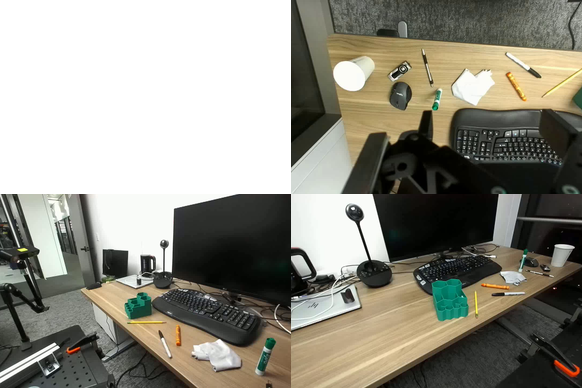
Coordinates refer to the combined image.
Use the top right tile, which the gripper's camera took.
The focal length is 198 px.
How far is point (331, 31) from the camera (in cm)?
136.2
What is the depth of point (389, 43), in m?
0.611
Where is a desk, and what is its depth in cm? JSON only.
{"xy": [387, 50], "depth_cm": 62.2}
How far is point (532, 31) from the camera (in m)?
1.299
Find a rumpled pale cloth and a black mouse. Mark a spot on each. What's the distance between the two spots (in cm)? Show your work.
Rumpled pale cloth: pixel (471, 87), depth ≈ 65.8 cm
Black mouse: pixel (400, 95), depth ≈ 64.9 cm
Gap across the image ≈ 23.5 cm
Depth gap = 65.8 - 64.9 = 0.9 cm
Straight-line distance = sqrt(gap across the image^2 + depth gap^2) = sqrt(23.5^2 + 0.9^2) = 23.5 cm
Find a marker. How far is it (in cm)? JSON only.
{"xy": [437, 99], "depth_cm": 62.5}
